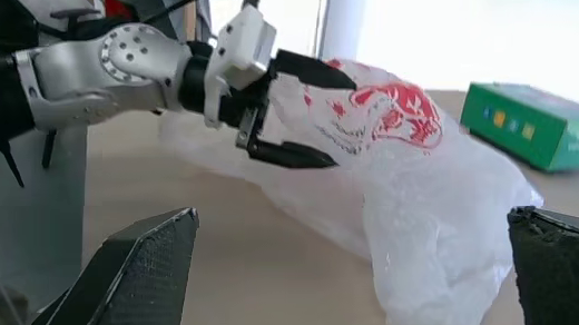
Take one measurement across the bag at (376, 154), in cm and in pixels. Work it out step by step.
True size ≈ 14.6 cm
Opposite edges: (315, 228), (427, 95)
Size in pixels = √((427 − 315)² + (228 − 95)²) = 174 px
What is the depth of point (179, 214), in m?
0.096
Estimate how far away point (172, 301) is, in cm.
8.3
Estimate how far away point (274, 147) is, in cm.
34.2
